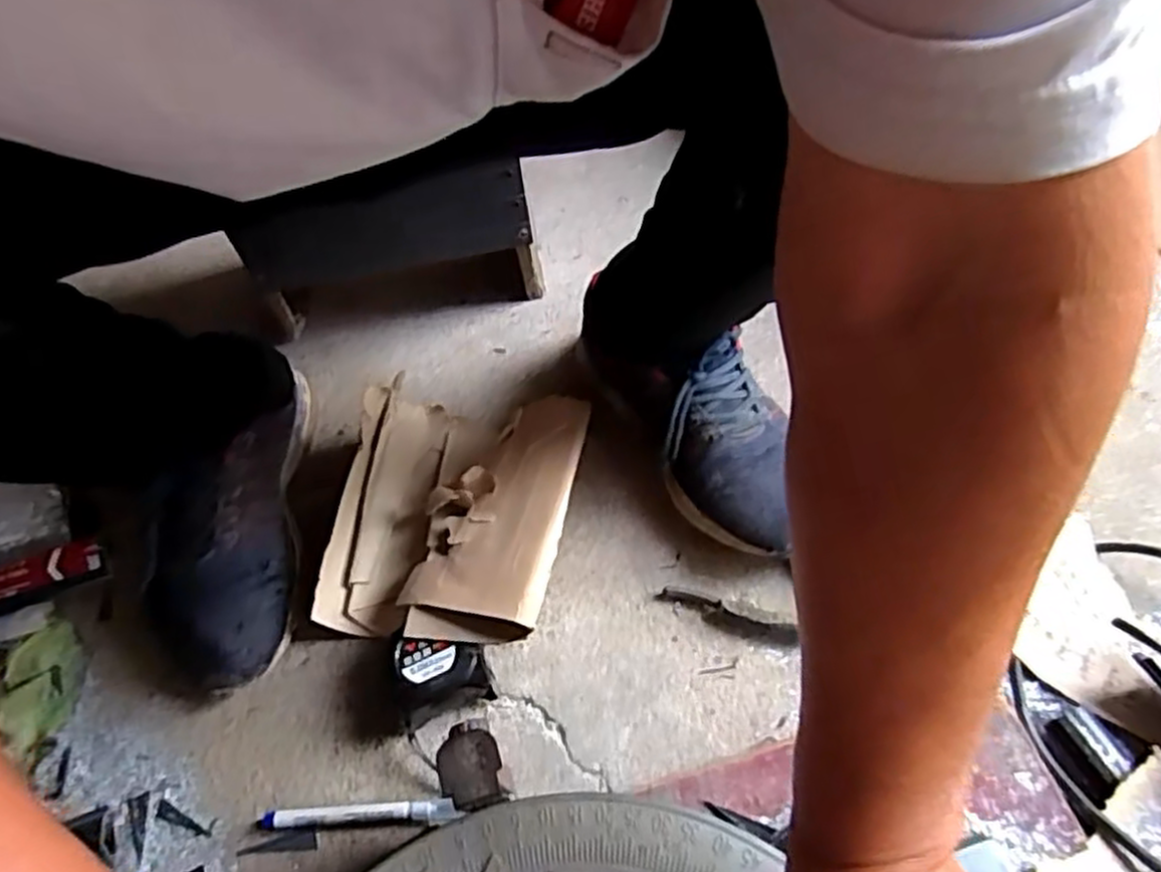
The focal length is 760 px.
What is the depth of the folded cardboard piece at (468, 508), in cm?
58.6
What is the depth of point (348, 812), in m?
0.482
